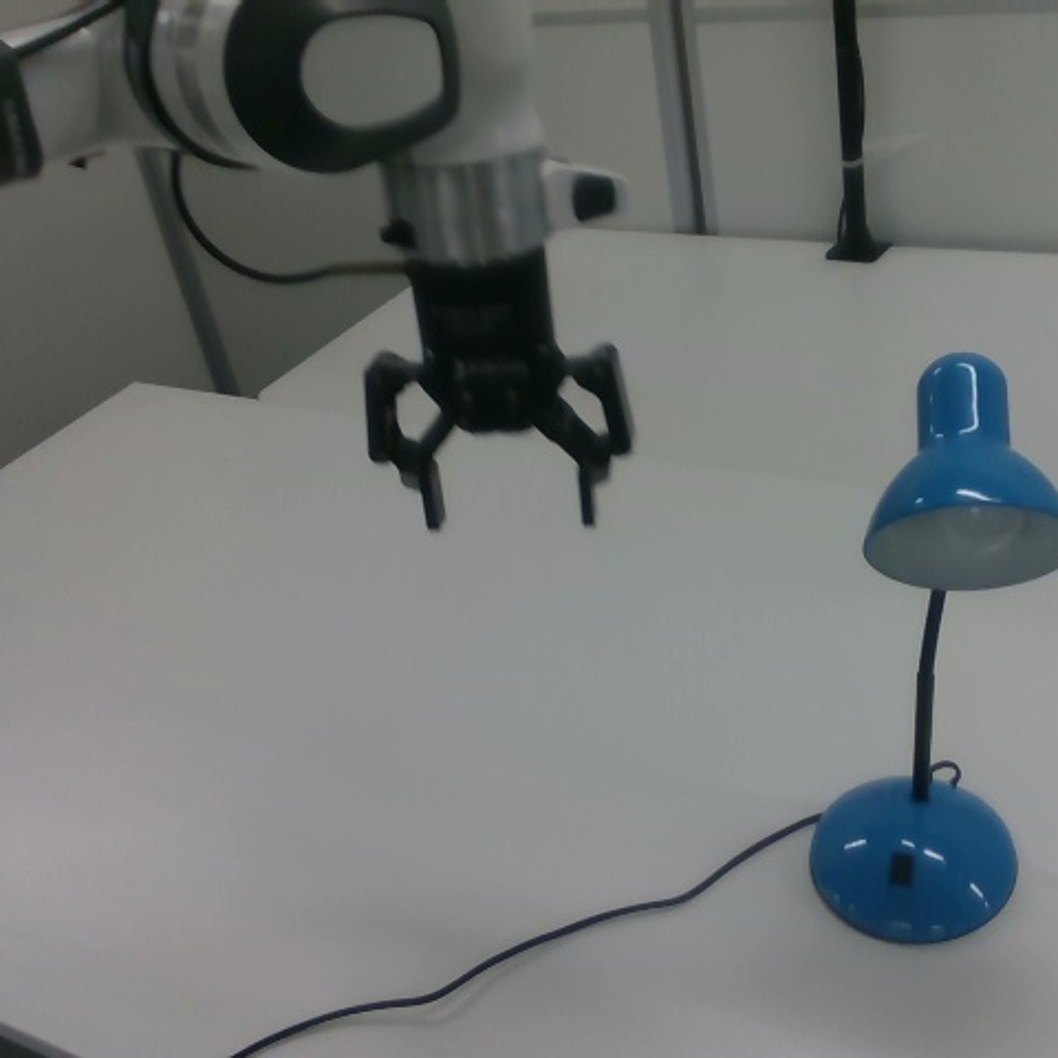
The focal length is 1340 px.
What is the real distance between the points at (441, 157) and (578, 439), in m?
0.175
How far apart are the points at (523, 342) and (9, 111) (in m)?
0.263
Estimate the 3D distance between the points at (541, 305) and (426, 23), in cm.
16.4
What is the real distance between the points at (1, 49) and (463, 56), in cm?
20.8
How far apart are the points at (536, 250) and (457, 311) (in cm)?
6.4
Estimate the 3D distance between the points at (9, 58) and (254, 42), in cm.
12.7
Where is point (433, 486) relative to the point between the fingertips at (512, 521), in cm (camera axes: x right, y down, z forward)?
-4.5, -2.1, -1.2
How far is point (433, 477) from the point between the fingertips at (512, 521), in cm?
5.3
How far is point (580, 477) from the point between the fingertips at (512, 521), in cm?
5.7
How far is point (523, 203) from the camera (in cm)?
68.5
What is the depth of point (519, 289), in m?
0.706
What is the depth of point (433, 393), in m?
0.753
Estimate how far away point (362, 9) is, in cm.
58.6
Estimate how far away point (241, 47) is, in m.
0.573
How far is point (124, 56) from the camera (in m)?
0.641
